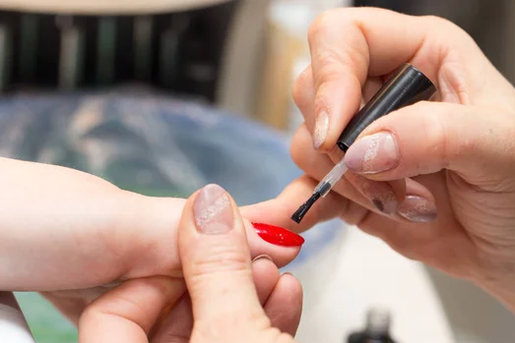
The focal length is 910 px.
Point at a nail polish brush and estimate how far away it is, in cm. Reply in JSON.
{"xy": [372, 111], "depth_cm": 28.0}
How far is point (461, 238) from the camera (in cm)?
34.2
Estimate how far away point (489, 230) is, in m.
0.325
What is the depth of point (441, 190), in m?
0.332
